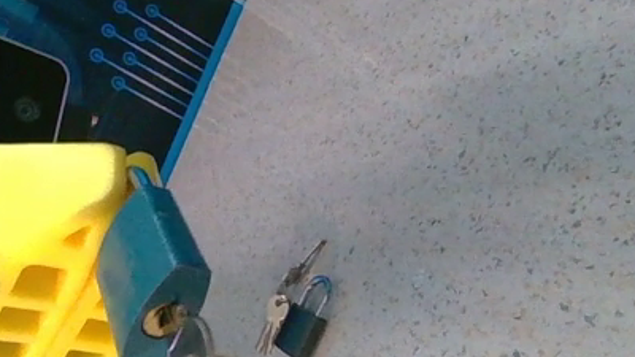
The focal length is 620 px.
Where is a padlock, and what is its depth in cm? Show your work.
Position in the image: (302, 330)
Endpoints: (290, 356), (326, 276)
Size in the image = √((326 - 290)² + (356 - 276)²) = 88 px
Physical size ≈ 5.1 cm
Depth = focal length × physical size / size in the image = 620 × 5.1 / 88 = 35.9 cm
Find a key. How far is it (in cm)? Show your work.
Position in the image: (278, 307)
Endpoints: (258, 351), (284, 294)
Size in the image = √((284 - 258)² + (351 - 294)²) = 63 px
Physical size ≈ 4.1 cm
Depth = focal length × physical size / size in the image = 620 × 4.1 / 63 = 40.3 cm
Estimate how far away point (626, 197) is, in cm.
23.6
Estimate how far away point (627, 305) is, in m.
0.22
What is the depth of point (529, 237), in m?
0.27
